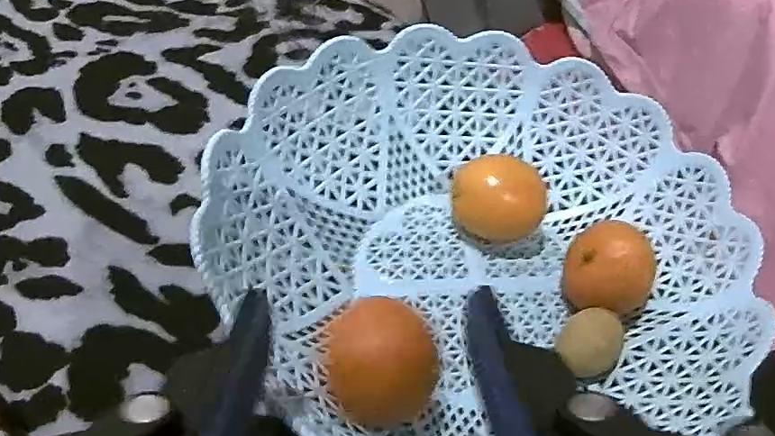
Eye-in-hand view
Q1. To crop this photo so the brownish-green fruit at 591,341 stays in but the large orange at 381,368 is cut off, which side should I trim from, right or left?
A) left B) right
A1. A

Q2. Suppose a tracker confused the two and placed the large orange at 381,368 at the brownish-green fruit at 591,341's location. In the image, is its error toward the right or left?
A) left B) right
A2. B

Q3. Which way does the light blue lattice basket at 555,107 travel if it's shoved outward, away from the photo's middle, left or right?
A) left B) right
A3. B

